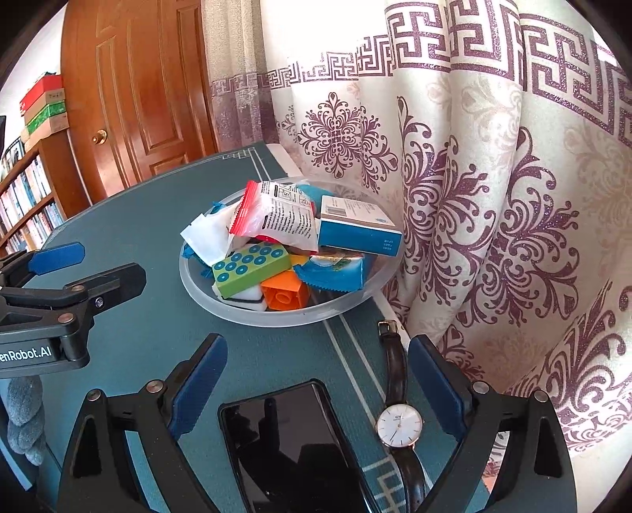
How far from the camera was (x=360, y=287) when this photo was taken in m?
0.155

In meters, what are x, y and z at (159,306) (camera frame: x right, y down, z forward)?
(-0.166, 0.041, 0.215)

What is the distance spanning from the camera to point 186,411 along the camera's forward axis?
0.064 meters

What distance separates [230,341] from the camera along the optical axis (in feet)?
0.606

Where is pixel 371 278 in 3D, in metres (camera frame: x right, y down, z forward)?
(0.040, 0.008, 0.178)

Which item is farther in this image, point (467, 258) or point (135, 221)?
point (135, 221)

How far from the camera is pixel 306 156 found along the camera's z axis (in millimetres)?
367

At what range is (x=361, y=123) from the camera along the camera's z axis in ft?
0.807

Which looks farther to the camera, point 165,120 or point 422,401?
point 165,120

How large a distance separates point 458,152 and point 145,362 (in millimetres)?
277

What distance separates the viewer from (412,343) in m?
0.103

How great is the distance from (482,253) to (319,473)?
161mm

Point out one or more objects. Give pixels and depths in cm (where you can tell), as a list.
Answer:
- wristwatch (399, 428): 12.3 cm
- bookshelf (28, 205)
- black smartphone (292, 446): 11.9 cm
- green dotted building block (251, 268): 17.7 cm
- blue-and-white carton (358, 227): 17.0 cm
- red seal (277, 215): 17.1 cm

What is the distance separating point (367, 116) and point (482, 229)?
0.642 feet

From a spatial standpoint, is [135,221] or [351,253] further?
[135,221]

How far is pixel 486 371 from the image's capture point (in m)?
0.163

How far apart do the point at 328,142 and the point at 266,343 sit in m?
0.308

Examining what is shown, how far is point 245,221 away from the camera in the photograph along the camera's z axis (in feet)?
0.554
